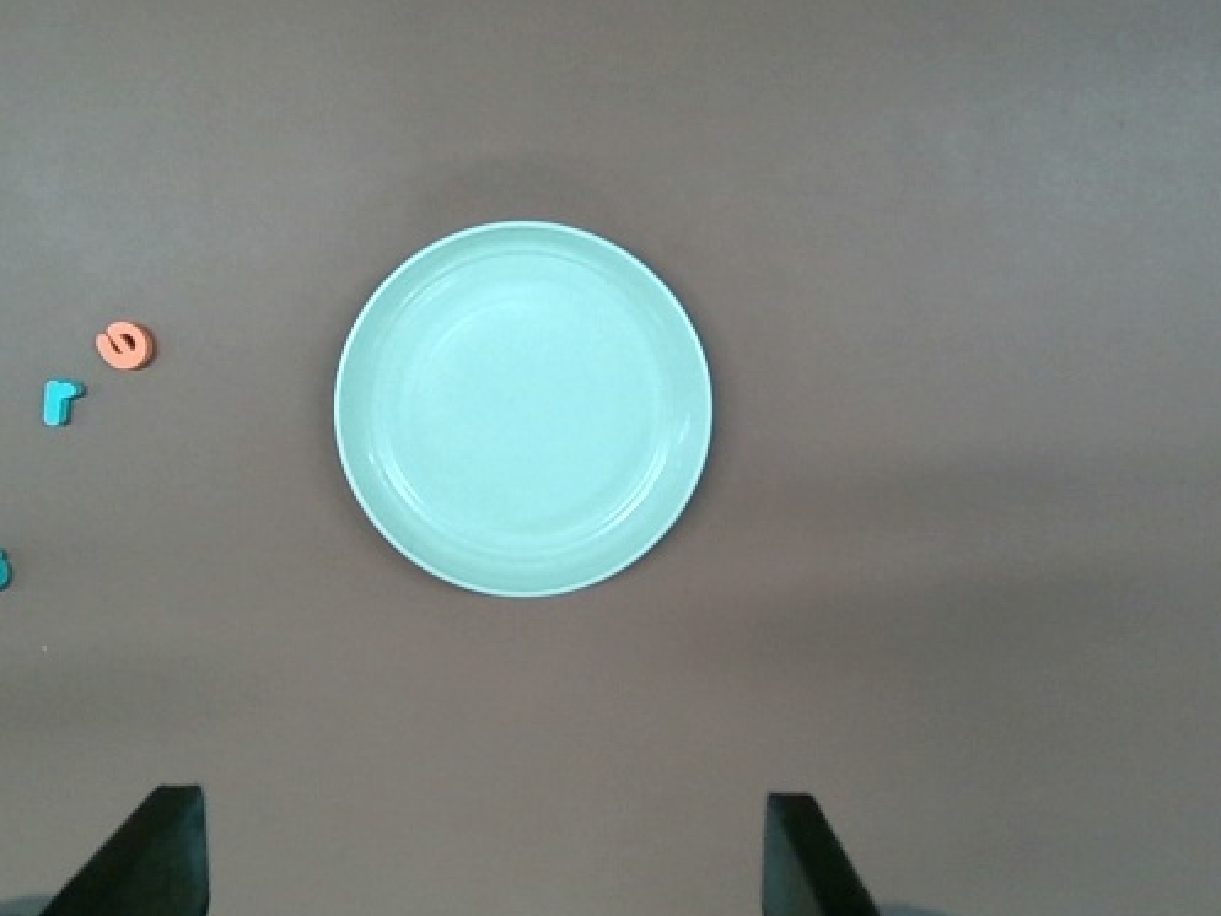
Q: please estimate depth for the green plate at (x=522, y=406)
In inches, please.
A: 20.5 inches.
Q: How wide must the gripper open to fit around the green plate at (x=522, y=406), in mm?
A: 201 millimeters.
